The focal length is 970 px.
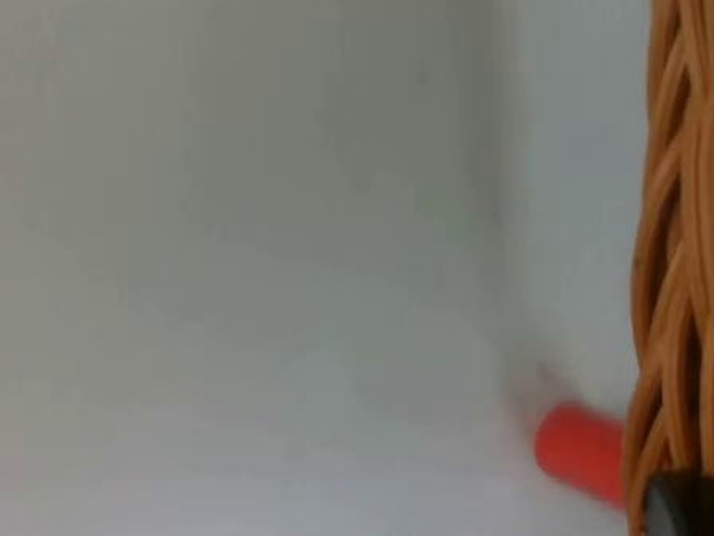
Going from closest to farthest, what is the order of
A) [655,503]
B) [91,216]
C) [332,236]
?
[655,503]
[91,216]
[332,236]

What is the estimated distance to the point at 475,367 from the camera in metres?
0.34

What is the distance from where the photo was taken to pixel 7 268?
0.28m

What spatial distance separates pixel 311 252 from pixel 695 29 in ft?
0.71

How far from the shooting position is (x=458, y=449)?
34.4 cm

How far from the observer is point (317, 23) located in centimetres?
31.1

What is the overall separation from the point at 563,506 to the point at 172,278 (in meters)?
0.17

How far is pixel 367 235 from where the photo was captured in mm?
324

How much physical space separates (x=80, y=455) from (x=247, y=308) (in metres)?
0.07

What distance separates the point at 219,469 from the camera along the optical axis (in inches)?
12.04

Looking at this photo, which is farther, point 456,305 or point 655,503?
point 456,305

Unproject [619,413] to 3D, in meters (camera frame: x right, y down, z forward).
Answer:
(0.100, 0.056, 0.374)

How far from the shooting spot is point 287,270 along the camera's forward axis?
12.28 inches

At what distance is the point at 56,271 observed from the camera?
0.28 metres

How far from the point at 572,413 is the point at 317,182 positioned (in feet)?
0.42

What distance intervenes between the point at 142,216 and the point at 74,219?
0.065 feet

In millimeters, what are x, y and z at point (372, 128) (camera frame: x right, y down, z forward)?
(5, -46, 322)

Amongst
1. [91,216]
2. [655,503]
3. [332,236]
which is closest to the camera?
[655,503]

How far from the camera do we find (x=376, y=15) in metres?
0.32

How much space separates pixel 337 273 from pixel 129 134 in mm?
79

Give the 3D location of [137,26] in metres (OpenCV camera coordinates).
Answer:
(-0.064, -0.071, 0.287)

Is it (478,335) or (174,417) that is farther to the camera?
(478,335)
